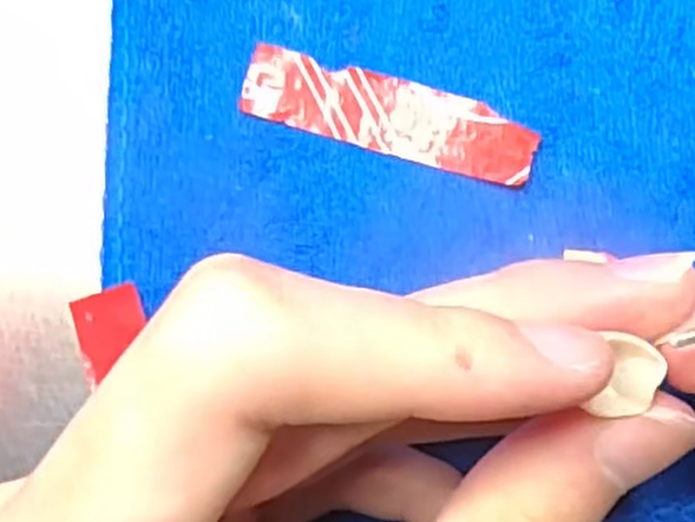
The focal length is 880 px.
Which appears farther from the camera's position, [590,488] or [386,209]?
[386,209]

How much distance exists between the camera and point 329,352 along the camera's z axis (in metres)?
0.094

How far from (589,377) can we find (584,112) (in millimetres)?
74

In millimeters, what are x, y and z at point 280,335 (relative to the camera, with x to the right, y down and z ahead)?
(-7, 8, 92)

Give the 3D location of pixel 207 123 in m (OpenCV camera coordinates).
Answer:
(-0.027, -0.027, 0.180)

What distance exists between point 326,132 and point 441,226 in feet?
0.096

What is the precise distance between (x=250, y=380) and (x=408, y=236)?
3.18 inches

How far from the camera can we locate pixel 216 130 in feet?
0.590

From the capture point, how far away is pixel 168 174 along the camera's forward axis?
182 millimetres

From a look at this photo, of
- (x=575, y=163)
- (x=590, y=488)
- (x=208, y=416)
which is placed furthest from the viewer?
(x=575, y=163)

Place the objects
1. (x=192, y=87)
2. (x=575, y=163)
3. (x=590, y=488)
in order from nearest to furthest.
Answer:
(x=590, y=488) → (x=575, y=163) → (x=192, y=87)

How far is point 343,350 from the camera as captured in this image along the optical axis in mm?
94

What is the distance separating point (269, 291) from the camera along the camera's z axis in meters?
0.095

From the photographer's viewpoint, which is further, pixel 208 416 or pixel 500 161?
pixel 500 161

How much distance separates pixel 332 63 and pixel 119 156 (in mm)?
47

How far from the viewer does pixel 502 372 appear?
0.099 m

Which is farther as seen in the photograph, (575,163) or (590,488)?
(575,163)

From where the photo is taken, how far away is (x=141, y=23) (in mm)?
185

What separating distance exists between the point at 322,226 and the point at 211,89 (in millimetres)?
36

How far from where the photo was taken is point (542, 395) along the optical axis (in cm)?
10.1

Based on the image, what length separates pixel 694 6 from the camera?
6.23 inches

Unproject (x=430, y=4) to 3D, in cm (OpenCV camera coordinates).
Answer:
(1.6, -5.0, 17.1)
